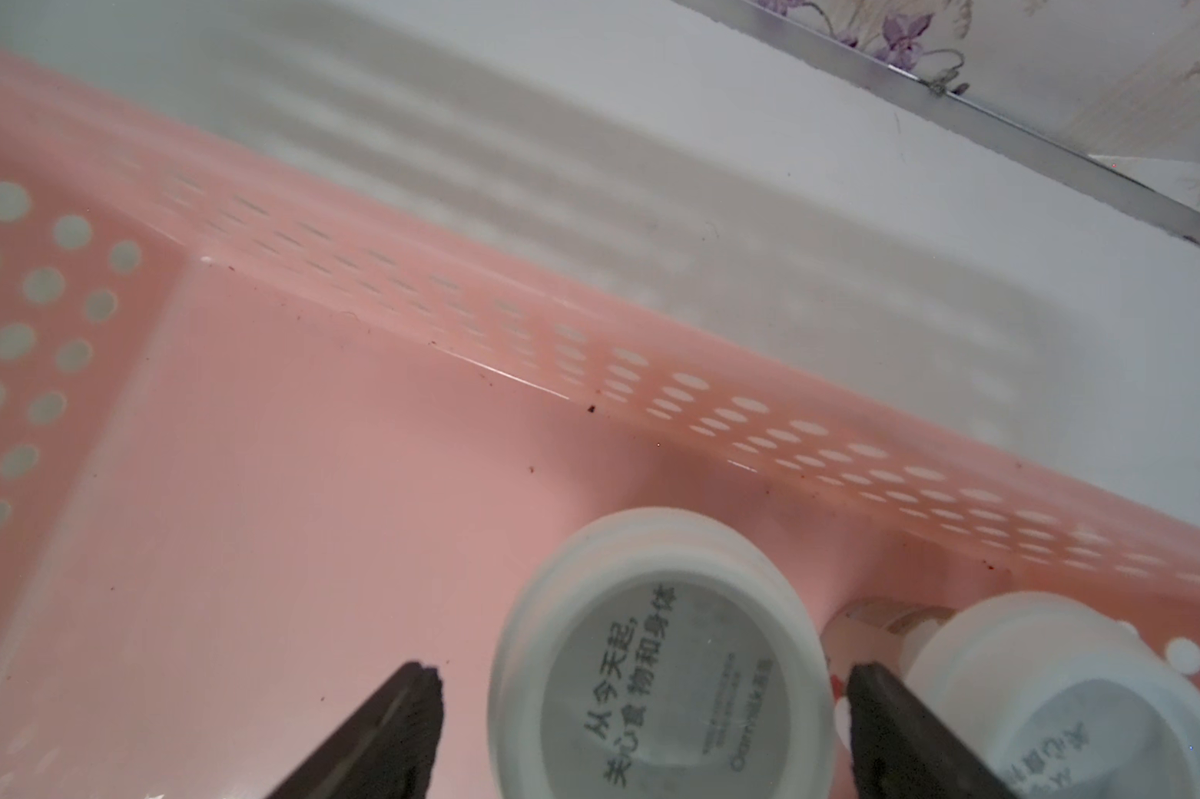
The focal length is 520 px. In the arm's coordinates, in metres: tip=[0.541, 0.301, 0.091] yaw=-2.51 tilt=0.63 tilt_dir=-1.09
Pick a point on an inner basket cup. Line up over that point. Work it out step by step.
Inner basket cup: at (657, 690)
Spot straight below the gripper: (630, 688)
Error right in the picture: about 0.005 m
Error up in the picture: about -0.001 m
Picture right, in the arm's axes = (cos(yaw), sin(yaw)) = (cos(-2.51), sin(-2.51)) = (-0.807, -0.590)
Picture up, in the arm's axes = (-sin(yaw), cos(yaw)) = (0.590, -0.807)
Move = error right * picture right + error up * picture up = 0.005 * (-0.807, -0.590) + (-0.001) * (0.590, -0.807) = (-0.005, -0.002) m
Target = tip + move = (0.541, 0.301) + (-0.005, -0.002) = (0.536, 0.299) m
Distance to move = sqrt((-0.005)^2 + (-0.002)^2) = 0.005 m
Lined up to begin with (within 0.02 m)? 0.005 < 0.02, so yes
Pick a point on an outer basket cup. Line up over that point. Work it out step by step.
Outer basket cup: at (1072, 728)
Spot straight below the gripper: (630, 688)
Error right in the picture: about 0.092 m
Error up in the picture: about -0.012 m
Picture right, in the arm's axes = (cos(yaw), sin(yaw)) = (cos(-2.51), sin(-2.51)) = (-0.807, -0.590)
Picture up, in the arm's axes = (-sin(yaw), cos(yaw)) = (0.590, -0.807)
Move = error right * picture right + error up * picture up = 0.092 * (-0.807, -0.590) + (-0.012) * (0.590, -0.807) = (-0.081, -0.045) m
Target = tip + move = (0.541, 0.301) + (-0.081, -0.045) = (0.460, 0.256) m
Distance to move = sqrt((-0.081)^2 + (-0.045)^2) = 0.093 m
Lined up to begin with (within 0.02 m)? 0.093 >= 0.02, so no
